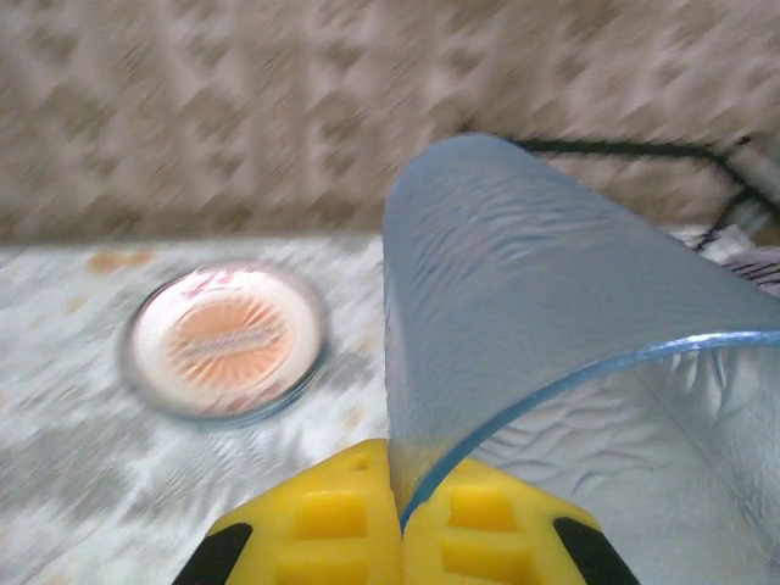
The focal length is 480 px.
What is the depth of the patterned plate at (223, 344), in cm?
46.8
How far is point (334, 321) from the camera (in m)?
0.56
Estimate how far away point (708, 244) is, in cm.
74.6
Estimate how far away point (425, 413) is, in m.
0.08
